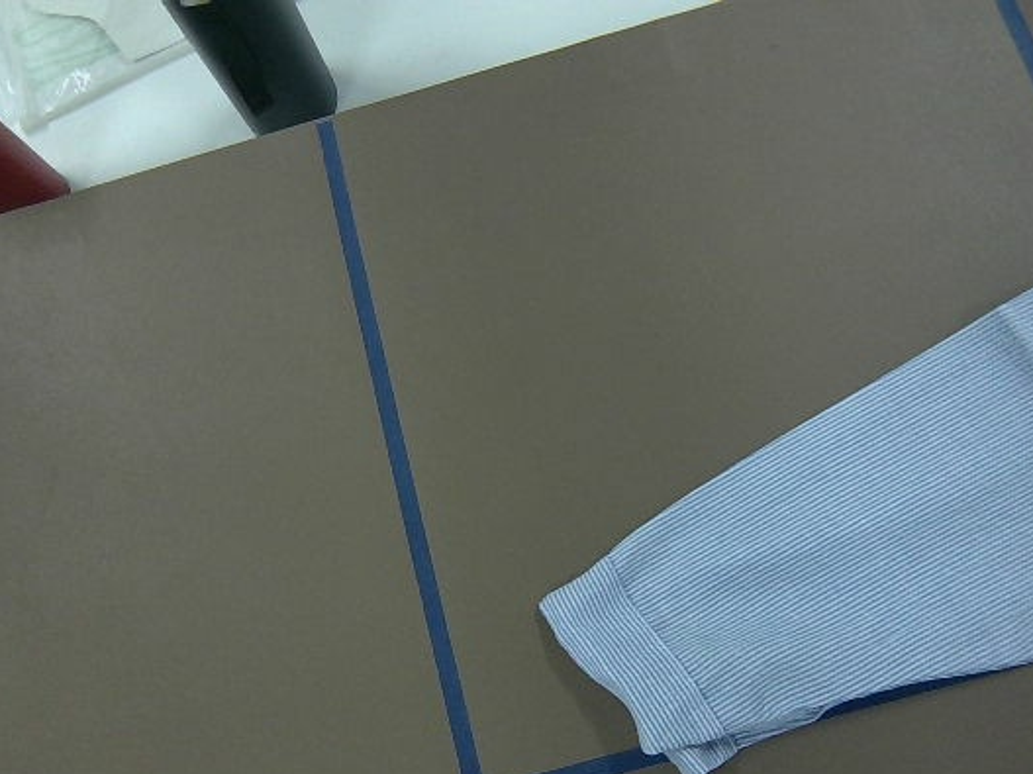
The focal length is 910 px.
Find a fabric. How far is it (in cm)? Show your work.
Pixel: (965, 520)
Edges: (848, 398), (1000, 667)
Apparent size = √((1000 - 848)² + (667 - 398)²) = 309 px
Actual size ≈ 15.1 cm
Distance from the camera = focal length × actual size / apparent size = 910 × 15.1 / 309 = 44.5 cm
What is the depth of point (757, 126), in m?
0.52
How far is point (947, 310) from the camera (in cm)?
48.5
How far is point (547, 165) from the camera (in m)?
0.53
